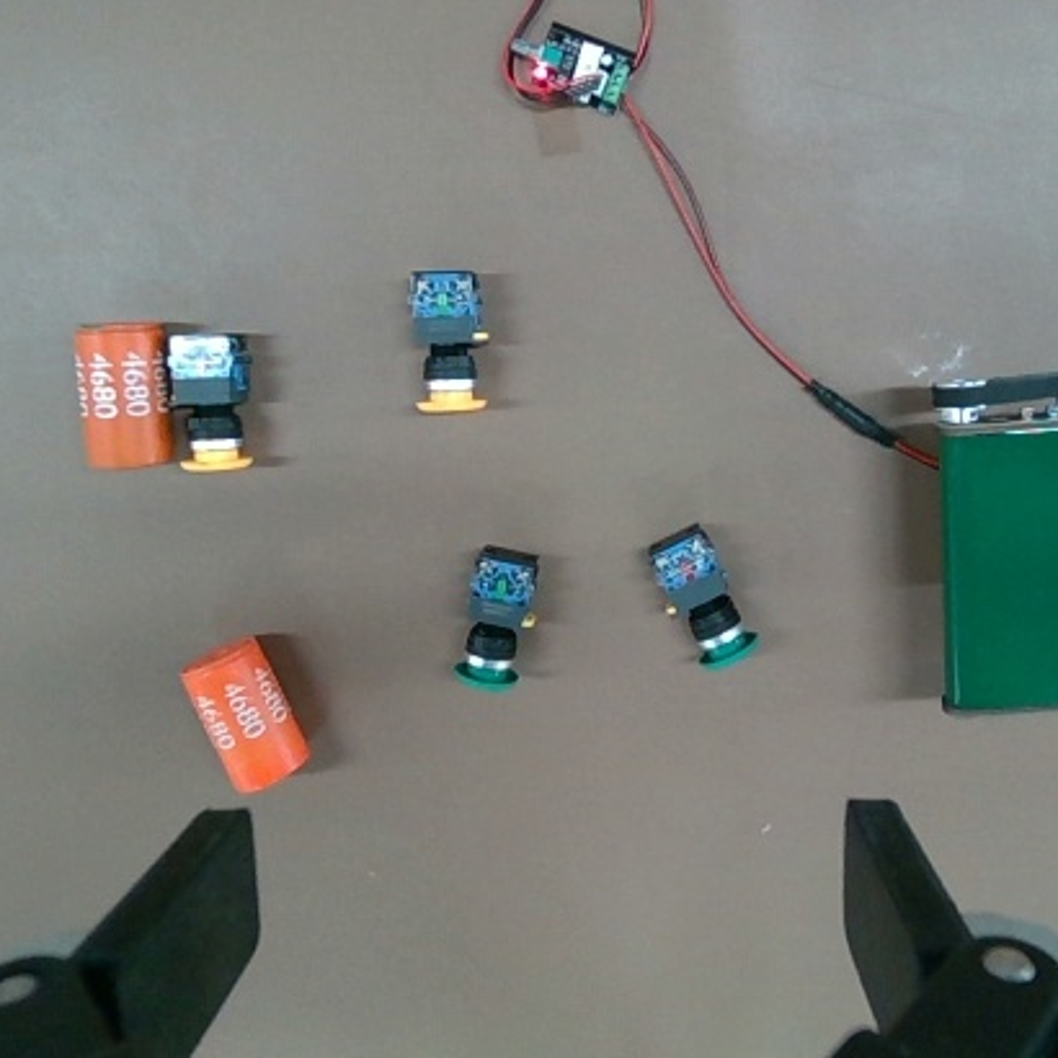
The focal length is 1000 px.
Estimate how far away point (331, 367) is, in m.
0.581
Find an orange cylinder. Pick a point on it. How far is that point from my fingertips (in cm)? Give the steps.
Where the fingertips would meet: pixel (557, 828), depth ≈ 16.4 cm
Orange cylinder: pixel (241, 708), depth ≈ 57.3 cm
Forward = object depth - fingertip depth = 57.3 - 16.4 = 40.9 cm
Right of the fingertips ≈ -20.7 cm
Down from the fingertips ≈ 8.6 cm
Straight-line distance = sqrt(forward^2 + right^2 + down^2) = sqrt(40.9^2 + (-20.7)^2 + 8.6^2) = 46.6 cm
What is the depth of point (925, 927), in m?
0.115
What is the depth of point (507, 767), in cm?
61.9
